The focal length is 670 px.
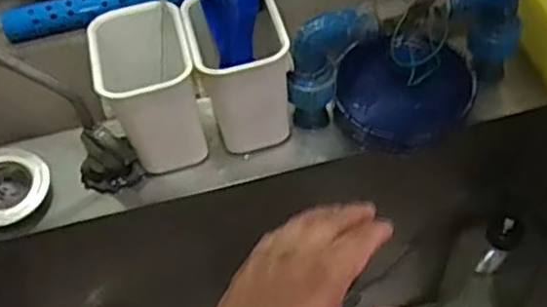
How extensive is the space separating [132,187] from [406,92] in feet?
0.849

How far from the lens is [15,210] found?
22.32 inches

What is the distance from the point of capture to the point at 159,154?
1.848ft

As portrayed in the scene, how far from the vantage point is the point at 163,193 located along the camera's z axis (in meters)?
0.580

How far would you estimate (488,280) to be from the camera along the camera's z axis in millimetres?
800

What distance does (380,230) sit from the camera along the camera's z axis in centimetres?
44.4

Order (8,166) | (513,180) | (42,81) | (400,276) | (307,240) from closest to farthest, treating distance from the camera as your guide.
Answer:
(307,240), (42,81), (8,166), (513,180), (400,276)

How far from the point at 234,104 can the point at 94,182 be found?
0.471ft

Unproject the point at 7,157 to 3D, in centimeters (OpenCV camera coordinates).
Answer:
(-22.9, 0.3, 59.1)

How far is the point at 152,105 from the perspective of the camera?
522mm

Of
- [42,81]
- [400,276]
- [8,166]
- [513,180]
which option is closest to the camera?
[42,81]

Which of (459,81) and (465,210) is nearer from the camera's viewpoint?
(459,81)

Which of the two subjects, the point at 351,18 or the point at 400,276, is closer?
the point at 351,18

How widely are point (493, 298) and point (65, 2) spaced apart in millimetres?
590

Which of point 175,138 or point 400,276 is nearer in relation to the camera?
point 175,138

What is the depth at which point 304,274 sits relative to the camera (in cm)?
40.7

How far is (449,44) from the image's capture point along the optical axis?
60.5 cm

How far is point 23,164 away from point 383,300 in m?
0.562

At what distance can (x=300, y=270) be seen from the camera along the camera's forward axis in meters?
0.410

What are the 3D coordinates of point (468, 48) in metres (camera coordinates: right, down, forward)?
(0.174, -0.094, 0.593)

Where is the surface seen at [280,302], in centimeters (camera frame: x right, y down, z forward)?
(0.4, 8.8, 39.7)

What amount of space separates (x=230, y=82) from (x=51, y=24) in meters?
0.180

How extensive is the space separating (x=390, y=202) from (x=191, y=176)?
44.8cm
